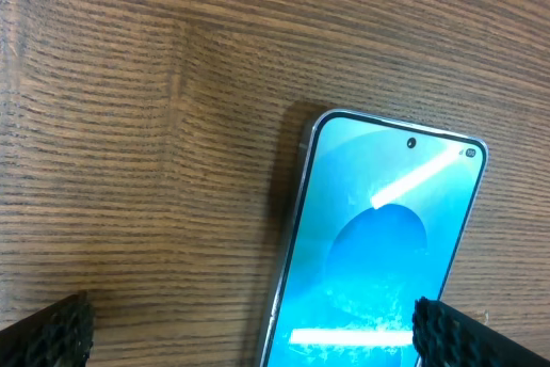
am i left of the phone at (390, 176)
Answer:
yep
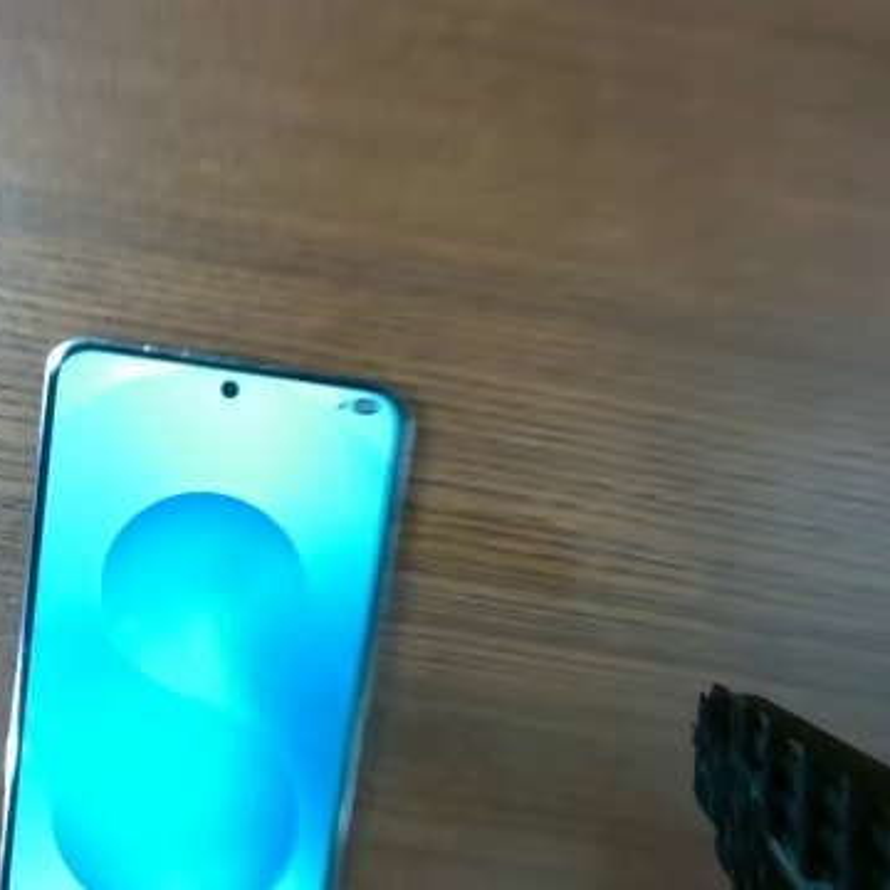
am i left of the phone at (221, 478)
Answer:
nope
